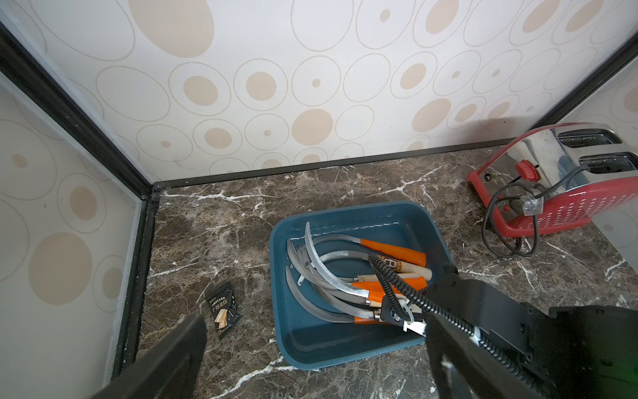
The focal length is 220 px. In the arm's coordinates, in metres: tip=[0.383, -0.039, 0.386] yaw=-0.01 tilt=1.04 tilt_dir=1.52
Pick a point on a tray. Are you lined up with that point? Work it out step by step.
Tray: pixel (310, 340)
Going straight down, the gripper lands at: (301, 344)
Gap right in the picture ~ 0.015 m
Gap up in the picture ~ 0.006 m
Picture right, in the arm's axes = (cos(yaw), sin(yaw)) = (cos(-0.01), sin(-0.01)) = (1.000, -0.010)
Picture up, in the arm's axes = (-sin(yaw), cos(yaw)) = (0.010, 1.000)
Move = gap right * picture right + gap up * picture up = 0.015 * (1.000, -0.010) + 0.006 * (0.010, 1.000) = (0.015, 0.006) m
Goal = tip + move = (0.383, -0.039) + (0.015, 0.006) = (0.398, -0.033) m
Length of the move = sqrt(0.015**2 + 0.006**2) = 0.016 m
Lined up (within 0.02 m)? 0.016 < 0.02, so yes
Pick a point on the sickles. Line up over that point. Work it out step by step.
Sickles: pixel (390, 249)
Going straight down, the gripper lands at: (301, 344)
Gap right in the picture ~ 0.191 m
Gap up in the picture ~ 0.169 m
Picture right, in the arm's axes = (cos(yaw), sin(yaw)) = (cos(-0.01), sin(-0.01)) = (1.000, -0.010)
Picture up, in the arm's axes = (-sin(yaw), cos(yaw)) = (0.010, 1.000)
Move = gap right * picture right + gap up * picture up = 0.191 * (1.000, -0.010) + 0.169 * (0.010, 1.000) = (0.193, 0.167) m
Goal = tip + move = (0.383, -0.039) + (0.193, 0.167) = (0.576, 0.128) m
Length of the move = sqrt(0.193**2 + 0.167**2) = 0.255 m
Lined up before the move (within 0.02 m)? 0.255 >= 0.02, so no
